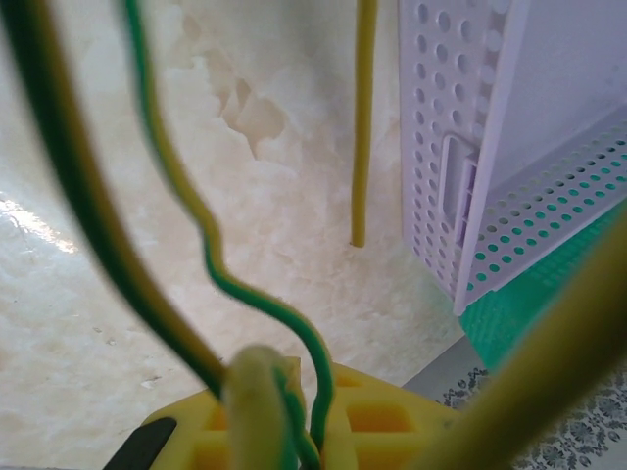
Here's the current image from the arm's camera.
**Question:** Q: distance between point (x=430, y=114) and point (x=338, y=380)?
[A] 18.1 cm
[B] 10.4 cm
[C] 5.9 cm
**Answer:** [A]

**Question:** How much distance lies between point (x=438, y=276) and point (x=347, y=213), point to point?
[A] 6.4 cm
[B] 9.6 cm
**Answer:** [B]

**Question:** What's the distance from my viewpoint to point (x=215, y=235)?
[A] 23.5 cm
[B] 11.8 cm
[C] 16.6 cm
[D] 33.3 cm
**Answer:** [A]

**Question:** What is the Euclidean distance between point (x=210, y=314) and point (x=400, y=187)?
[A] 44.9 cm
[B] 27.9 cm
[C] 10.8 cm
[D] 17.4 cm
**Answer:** [D]

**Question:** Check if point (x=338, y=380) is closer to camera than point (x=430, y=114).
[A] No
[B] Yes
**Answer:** [B]

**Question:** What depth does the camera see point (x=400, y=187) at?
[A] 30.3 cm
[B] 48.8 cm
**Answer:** [A]

